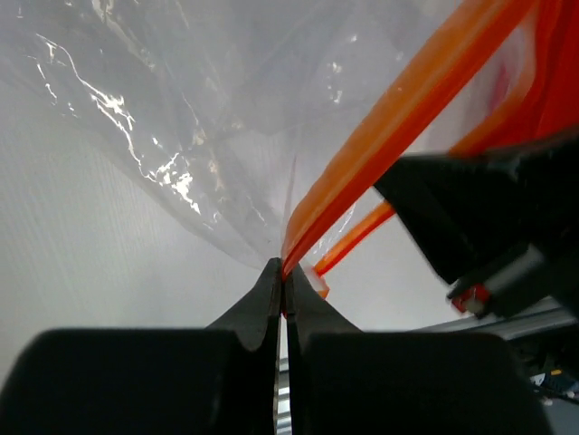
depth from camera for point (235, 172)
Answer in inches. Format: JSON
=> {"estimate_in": 12.3}
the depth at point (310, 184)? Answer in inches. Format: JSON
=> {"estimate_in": 13.1}
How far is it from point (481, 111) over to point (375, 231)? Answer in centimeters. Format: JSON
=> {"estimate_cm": 15.8}
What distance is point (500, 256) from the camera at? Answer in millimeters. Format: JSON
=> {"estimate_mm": 142}
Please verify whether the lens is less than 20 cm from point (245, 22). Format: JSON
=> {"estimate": false}
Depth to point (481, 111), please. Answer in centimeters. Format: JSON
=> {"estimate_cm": 34.9}
